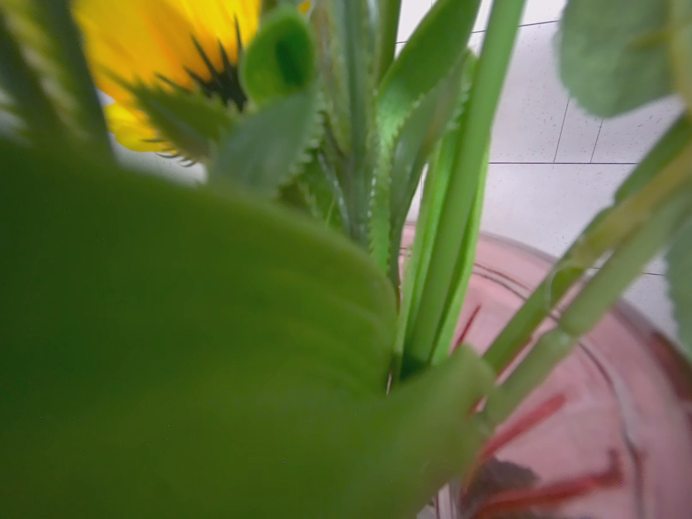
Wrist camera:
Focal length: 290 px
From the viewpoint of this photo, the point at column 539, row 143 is 35.5 centimetres away.
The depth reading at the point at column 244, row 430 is 7.9 centimetres.
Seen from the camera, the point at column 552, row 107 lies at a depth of 33.5 centimetres.
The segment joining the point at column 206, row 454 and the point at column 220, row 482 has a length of 0.7 centimetres.
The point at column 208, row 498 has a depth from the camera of 7.0 centimetres.
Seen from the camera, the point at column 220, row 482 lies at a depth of 7.3 centimetres.
